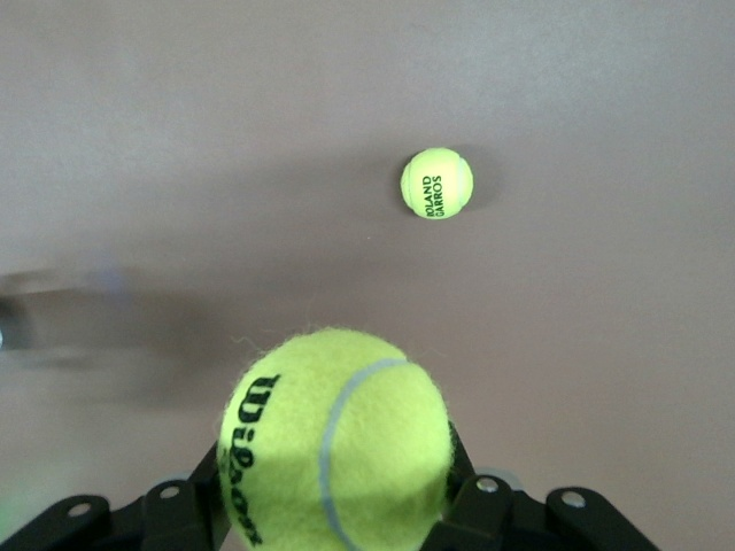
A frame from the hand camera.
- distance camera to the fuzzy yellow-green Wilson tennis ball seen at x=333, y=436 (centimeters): 11.1
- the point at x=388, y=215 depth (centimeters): 48.5
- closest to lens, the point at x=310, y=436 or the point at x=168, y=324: point at x=310, y=436
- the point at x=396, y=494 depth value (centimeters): 11.0
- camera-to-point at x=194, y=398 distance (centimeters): 61.2
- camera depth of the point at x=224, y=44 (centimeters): 44.5
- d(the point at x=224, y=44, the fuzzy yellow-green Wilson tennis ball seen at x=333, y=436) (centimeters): 45.5
